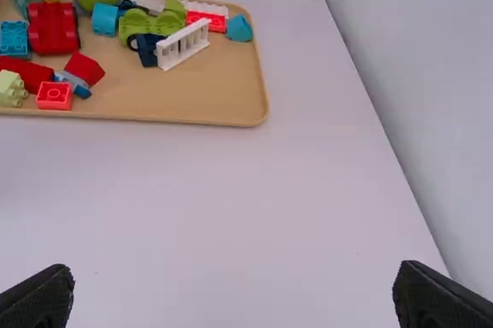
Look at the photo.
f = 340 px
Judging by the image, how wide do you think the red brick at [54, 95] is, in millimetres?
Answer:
39
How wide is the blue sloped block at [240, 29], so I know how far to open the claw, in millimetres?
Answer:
39
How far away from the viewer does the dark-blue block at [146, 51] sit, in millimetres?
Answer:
450
